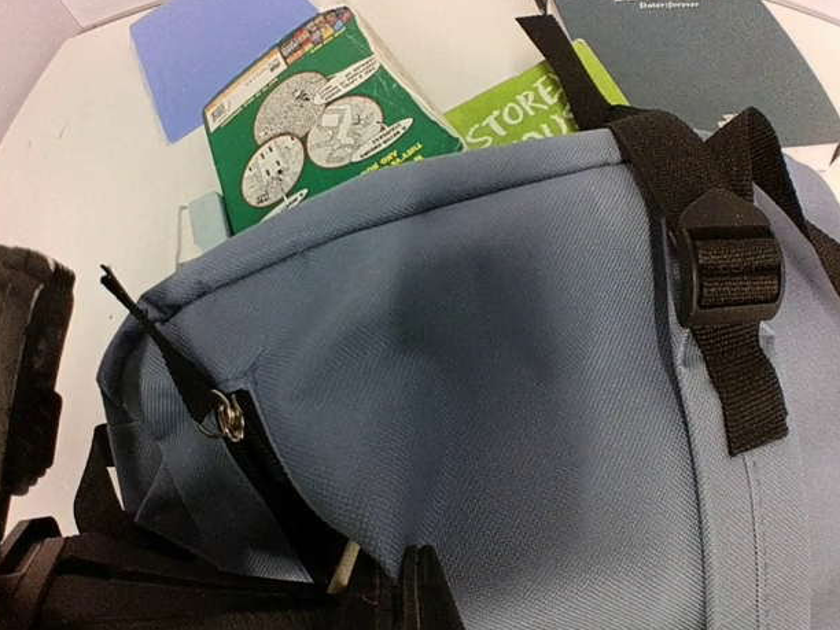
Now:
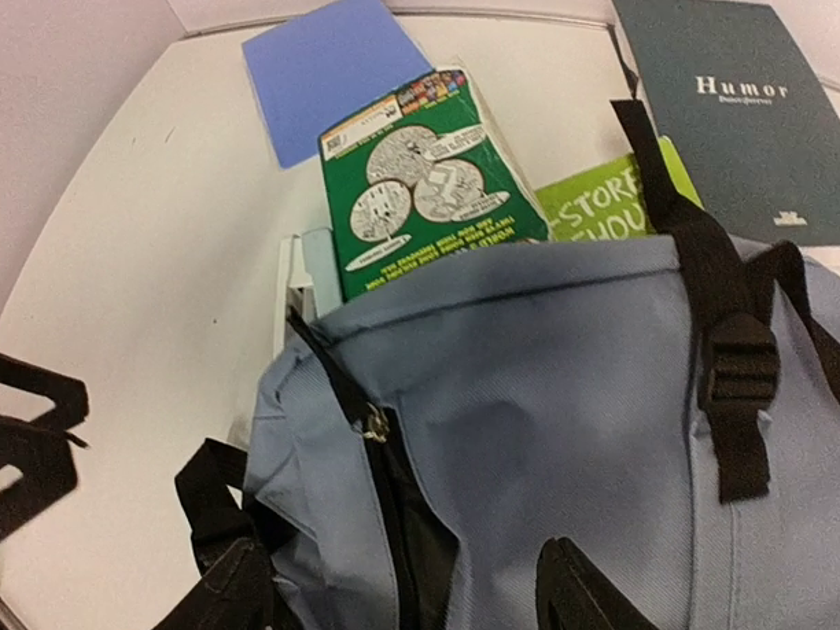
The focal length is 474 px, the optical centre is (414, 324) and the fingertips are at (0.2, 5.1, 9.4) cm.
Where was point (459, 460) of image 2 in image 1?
[348, 439]
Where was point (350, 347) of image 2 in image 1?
[192, 315]
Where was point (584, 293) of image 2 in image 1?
[497, 200]
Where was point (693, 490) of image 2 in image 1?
[692, 441]
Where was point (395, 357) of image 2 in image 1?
[249, 319]
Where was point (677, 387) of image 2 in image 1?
[643, 305]
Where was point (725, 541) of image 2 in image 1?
[742, 505]
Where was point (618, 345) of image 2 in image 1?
[553, 257]
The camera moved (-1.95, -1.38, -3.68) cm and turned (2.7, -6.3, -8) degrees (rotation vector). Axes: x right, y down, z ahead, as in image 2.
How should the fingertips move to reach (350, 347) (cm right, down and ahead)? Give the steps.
Match in image 1: (192, 315)
Lens distortion: too large to triangulate
Estimated depth ≈ 17.8 cm
Right of the camera = (x - centre x) × depth / focal length = (350 - 414) × 17.8 / 474 = -2.4 cm
Down from the camera = (y - centre y) × depth / focal length = (347 - 324) × 17.8 / 474 = 0.9 cm
From the fingertips = (right, down, depth) - fingertips = (-2.4, 0.9, 17.8) - (0.2, 5.1, 9.4) = (-2.6, -4.2, 8.4) cm
Would the fingertips close on that exact spot? no
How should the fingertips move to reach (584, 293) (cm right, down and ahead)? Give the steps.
Match in image 1: (497, 200)
Lens distortion: small
Corrected for the turn = (497, 200) rotated by (-2.7, 6.3, 8) degrees = (566, 237)
Shift in y = 237 - 293 = -56 px
Pixels from centre = 237 - 324 = -87 px
Depth = (focal length × move down - pixels from centre × move ahead) / shift = (474 × (-1.38) - (-87) × (-3.68)) / (-56) = (-654.12 - 320.16) / (-56) = -974.28 / (-56) = 17.4 cm
Right of the camera ≈ 6.5 cm
Down from the camera ≈ -1.2 cm
From the fingertips = (right, down, depth) - fingertips = (6.5, -1.2, 17.4) - (0.2, 5.1, 9.4) = (6.3, -6.3, 8.0) cm
Would the fingertips close on that exact spot? no
